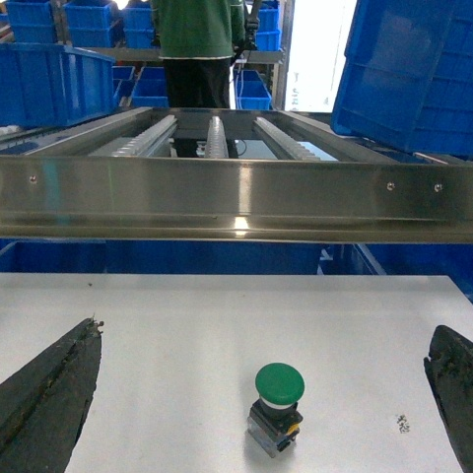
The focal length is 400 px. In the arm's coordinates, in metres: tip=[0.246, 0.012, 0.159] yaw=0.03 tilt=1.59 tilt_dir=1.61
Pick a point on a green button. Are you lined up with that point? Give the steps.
Green button: pixel (279, 397)
Going straight down, the gripper lands: below the image
Offset right in the image ≈ 0.034 m
Offset up in the image ≈ 0.130 m
Image right, in the arm's axes = (cos(yaw), sin(yaw)) = (cos(0.03), sin(0.03)) = (1.000, 0.030)
Image up, in the arm's axes = (-sin(yaw), cos(yaw)) = (-0.030, 1.000)
Move = offset right · image right + offset up · image up = 0.034 · (1.000, 0.030) + 0.130 · (-0.030, 1.000) = (0.030, 0.131) m
New position = tip + move = (0.246, 0.012) + (0.030, 0.131) = (0.276, 0.143) m
Length of the move = √(0.030² + 0.131²) = 0.134 m
Lined up (within 0.02 m)? 0.134 ≥ 0.02, so no
